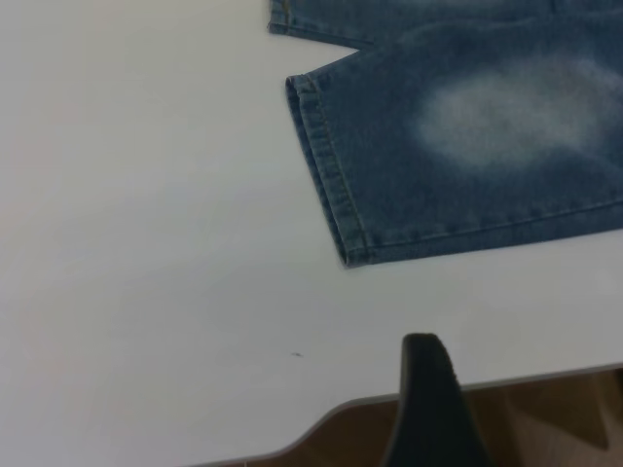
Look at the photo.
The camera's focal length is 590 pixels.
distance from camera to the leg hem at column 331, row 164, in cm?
45.0 cm or so.
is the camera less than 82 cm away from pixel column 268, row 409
yes
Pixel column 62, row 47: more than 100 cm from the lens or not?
no
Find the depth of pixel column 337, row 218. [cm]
42.5 cm, roughly.
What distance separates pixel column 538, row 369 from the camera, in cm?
The camera is 36.3 cm from pixel column 538, row 369.
